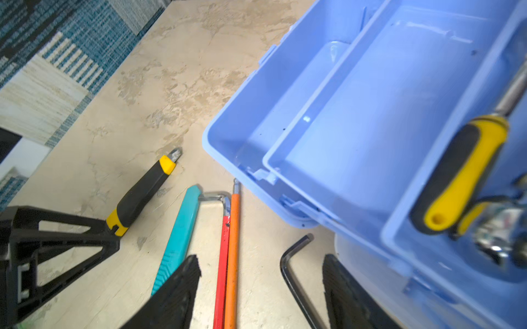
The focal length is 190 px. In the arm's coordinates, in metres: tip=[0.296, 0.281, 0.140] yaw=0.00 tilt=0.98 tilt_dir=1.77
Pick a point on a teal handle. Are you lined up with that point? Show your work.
Teal handle: at (178, 242)
Spot straight below the gripper: (291, 266)
Offset right in the image: about -0.139 m
Offset up in the image: about 0.027 m
Image right, in the arm's axes = (cos(yaw), sin(yaw)) = (cos(0.00), sin(0.00)) = (1.000, 0.000)
Image up, in the arm's axes = (-sin(yaw), cos(yaw)) = (0.000, 1.000)
Move = offset right * image right + offset up * image up = -0.139 * (1.000, 0.000) + 0.027 * (0.000, 1.000) = (-0.139, 0.027) m
Goal = tip + move = (0.296, 0.281) + (-0.139, 0.027) = (0.157, 0.308) m
Length of the move = sqrt((-0.139)^2 + 0.027^2) = 0.142 m
Lined up (within 0.02 m)? 0.142 >= 0.02, so no
